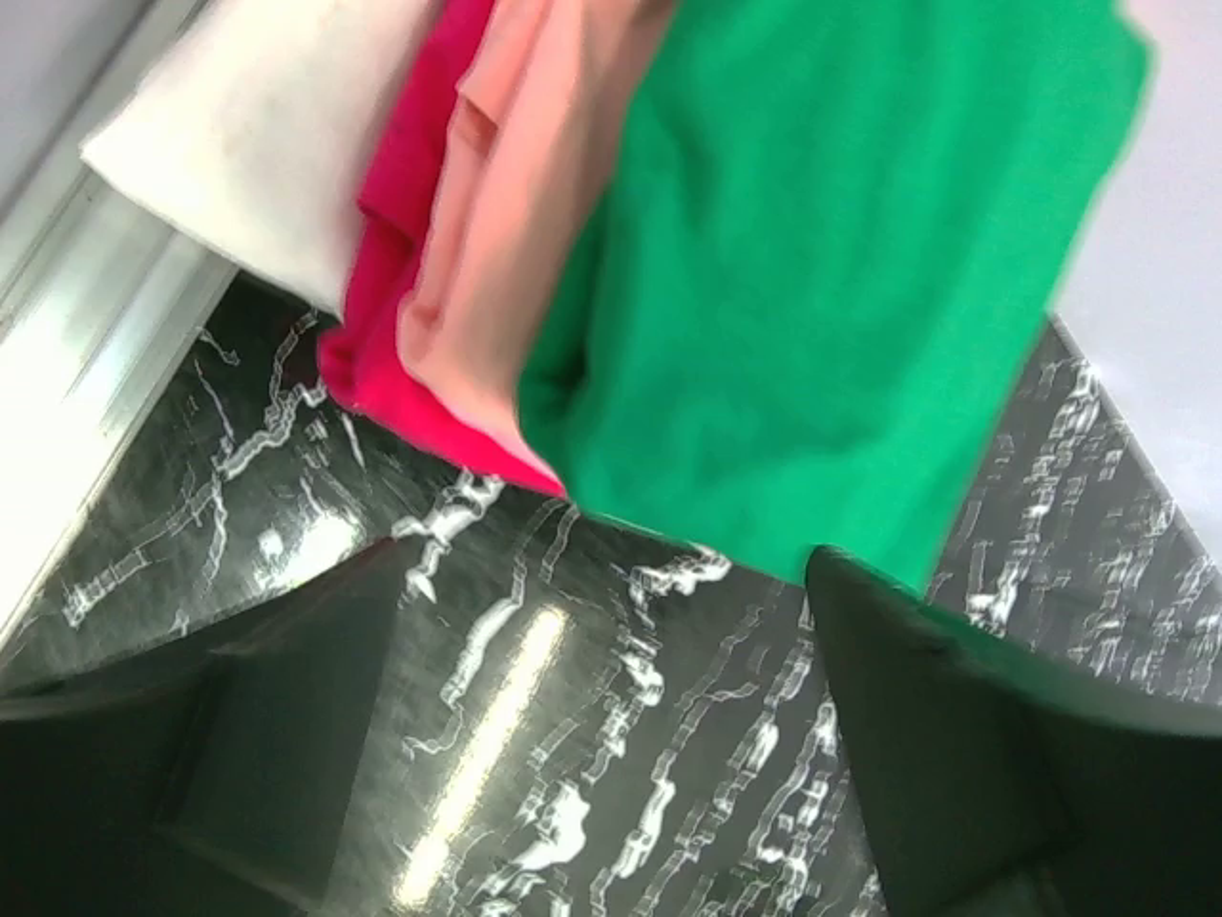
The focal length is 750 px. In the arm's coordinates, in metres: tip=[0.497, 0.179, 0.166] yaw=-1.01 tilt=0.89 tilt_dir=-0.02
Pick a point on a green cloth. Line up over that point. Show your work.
Green cloth: pixel (787, 335)
Where the gripper would land: (380, 462)
Gap right in the picture ≈ 0.077 m
Gap up in the picture ≈ 0.046 m
Picture right, in the arm's axes = (cos(yaw), sin(yaw)) = (cos(-1.01), sin(-1.01)) = (0.532, -0.847)
Picture up, in the arm's axes = (-sin(yaw), cos(yaw)) = (0.847, 0.532)
Move = gap right × picture right + gap up × picture up = 0.077 × (0.532, -0.847) + 0.046 × (0.847, 0.532) = (0.080, -0.041) m
New position = tip + move = (0.497, 0.179) + (0.080, -0.041) = (0.577, 0.138) m
Distance to move = √(0.080² + (-0.041)²) = 0.090 m
Lined up before moving (within 0.02 m)? 0.090 ≥ 0.02, so no
